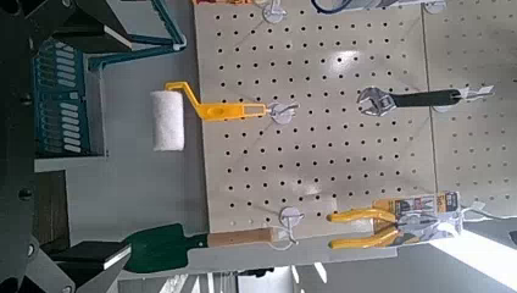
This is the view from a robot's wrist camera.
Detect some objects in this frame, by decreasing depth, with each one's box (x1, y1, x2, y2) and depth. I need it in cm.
1. beige pegboard: [424, 0, 517, 216], 46.3 cm
2. beige pegboard: [195, 1, 435, 238], 44.7 cm
3. white pegboard hook: [268, 103, 300, 125], 44.2 cm
4. white pegboard hook: [279, 206, 305, 245], 43.9 cm
5. white pegboard hook: [433, 85, 495, 112], 37.9 cm
6. yellow handled pliers: [327, 208, 438, 249], 36.9 cm
7. teal plastic basket: [33, 39, 90, 157], 33.3 cm

